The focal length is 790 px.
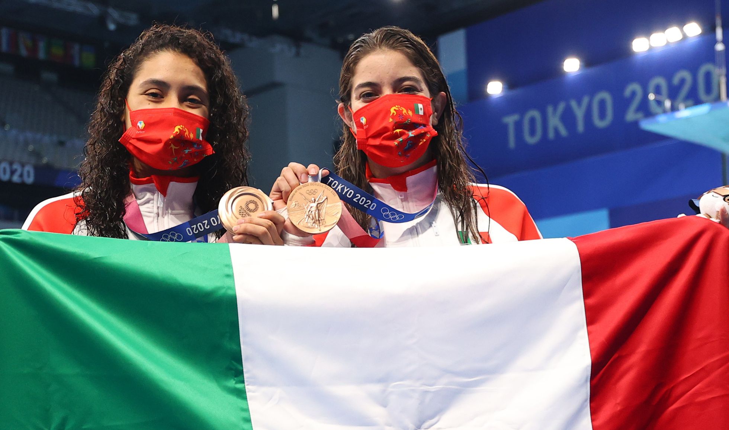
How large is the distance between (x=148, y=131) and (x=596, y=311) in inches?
48.1

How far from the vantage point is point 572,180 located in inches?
324

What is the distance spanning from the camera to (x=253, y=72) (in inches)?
385

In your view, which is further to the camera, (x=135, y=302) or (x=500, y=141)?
(x=500, y=141)

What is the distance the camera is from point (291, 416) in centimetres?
154

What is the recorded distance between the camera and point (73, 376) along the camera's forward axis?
1.46m

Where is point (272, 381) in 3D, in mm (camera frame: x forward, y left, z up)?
(1562, 182, -328)

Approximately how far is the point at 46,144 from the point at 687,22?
6.88 metres

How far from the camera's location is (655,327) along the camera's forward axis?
163 centimetres

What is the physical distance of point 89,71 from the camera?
30.7 ft

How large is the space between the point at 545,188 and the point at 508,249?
700cm

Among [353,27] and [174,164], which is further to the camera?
[353,27]

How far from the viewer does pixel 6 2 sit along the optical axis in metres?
8.28

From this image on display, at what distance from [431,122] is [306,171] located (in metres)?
0.43

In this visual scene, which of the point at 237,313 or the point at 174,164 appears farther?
the point at 174,164

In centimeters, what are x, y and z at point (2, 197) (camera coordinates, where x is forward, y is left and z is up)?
(847, 387, 18)

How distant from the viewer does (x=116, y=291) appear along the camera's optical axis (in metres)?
1.55

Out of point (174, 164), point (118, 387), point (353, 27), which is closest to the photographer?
point (118, 387)

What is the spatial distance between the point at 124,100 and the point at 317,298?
1009 mm

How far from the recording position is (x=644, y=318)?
5.40ft

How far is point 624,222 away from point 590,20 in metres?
2.20

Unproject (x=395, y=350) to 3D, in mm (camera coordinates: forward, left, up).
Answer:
(1604, -63, -275)

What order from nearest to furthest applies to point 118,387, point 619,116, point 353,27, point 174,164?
point 118,387, point 174,164, point 619,116, point 353,27
